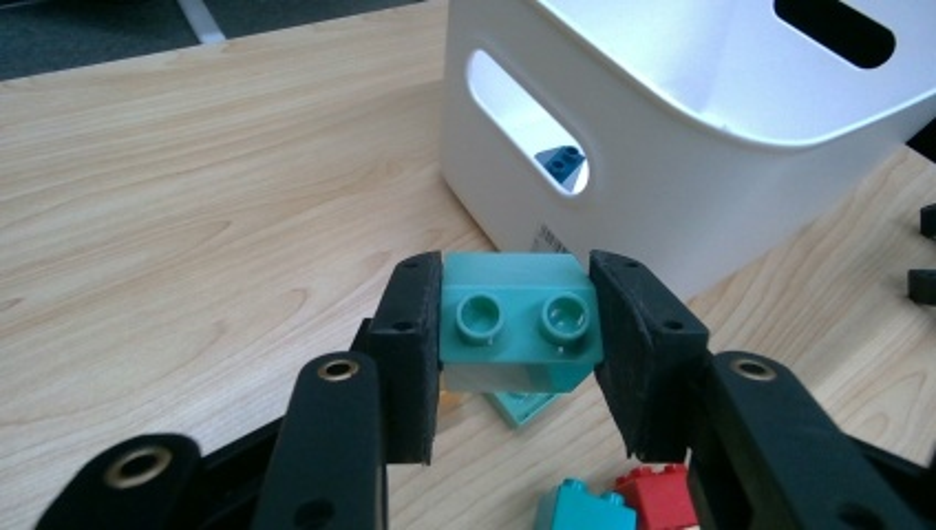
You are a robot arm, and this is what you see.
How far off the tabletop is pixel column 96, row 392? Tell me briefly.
Its height is 0.0 centimeters.
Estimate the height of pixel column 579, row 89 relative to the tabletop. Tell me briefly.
It's 13.2 centimeters up.
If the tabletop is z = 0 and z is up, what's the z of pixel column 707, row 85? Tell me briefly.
It's 2.7 centimeters up.
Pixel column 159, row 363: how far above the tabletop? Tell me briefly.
It's 0.0 centimeters up.
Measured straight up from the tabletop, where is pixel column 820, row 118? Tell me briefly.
It's 5.5 centimeters up.
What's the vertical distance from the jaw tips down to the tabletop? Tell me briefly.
The tips are 13.1 centimeters up.
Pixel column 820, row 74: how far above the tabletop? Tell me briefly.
Its height is 7.6 centimeters.
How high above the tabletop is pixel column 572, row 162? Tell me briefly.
It's 3.6 centimeters up.
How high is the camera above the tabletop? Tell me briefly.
The camera is at 22.6 centimeters.
